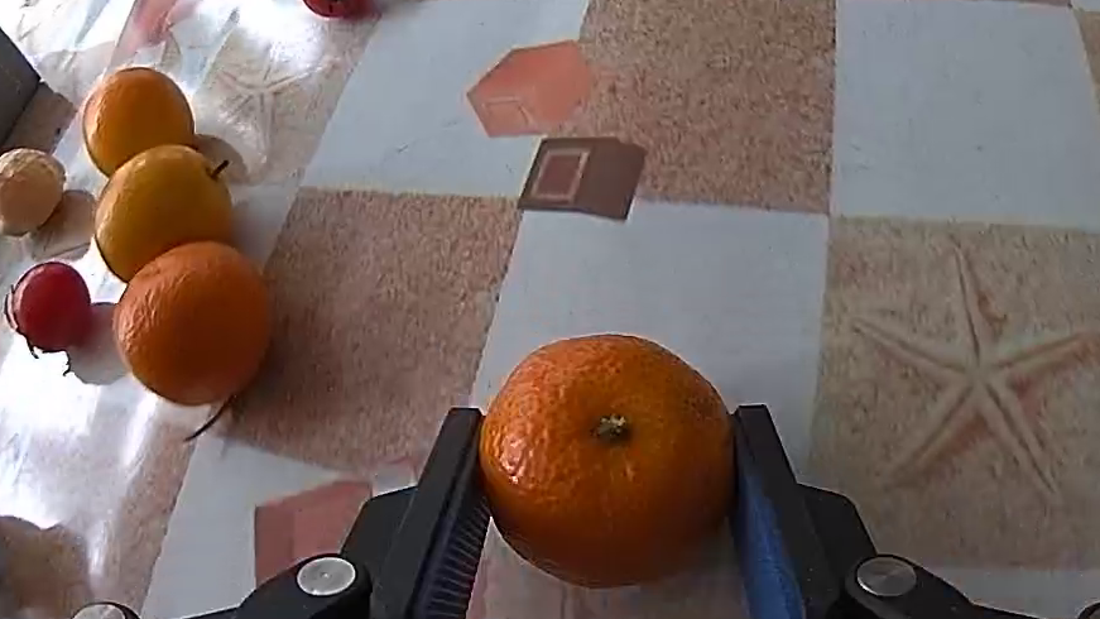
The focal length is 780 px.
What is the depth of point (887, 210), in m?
0.15
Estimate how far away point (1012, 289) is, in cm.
13.2
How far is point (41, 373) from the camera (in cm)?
17.3
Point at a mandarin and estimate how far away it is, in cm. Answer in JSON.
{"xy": [608, 459], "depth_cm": 9.8}
